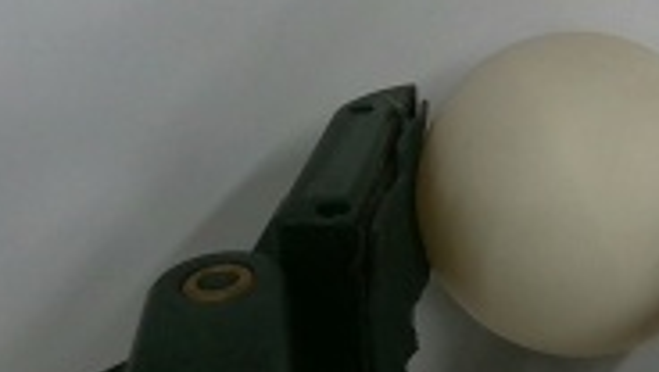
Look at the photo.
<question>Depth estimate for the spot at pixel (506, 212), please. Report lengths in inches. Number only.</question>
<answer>2.8</answer>
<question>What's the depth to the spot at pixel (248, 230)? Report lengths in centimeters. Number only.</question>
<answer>12.2</answer>
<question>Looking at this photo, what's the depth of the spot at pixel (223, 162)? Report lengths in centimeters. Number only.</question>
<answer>12.4</answer>
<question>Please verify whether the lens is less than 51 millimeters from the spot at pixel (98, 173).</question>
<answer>No.</answer>
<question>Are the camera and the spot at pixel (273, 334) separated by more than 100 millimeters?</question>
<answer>No.</answer>
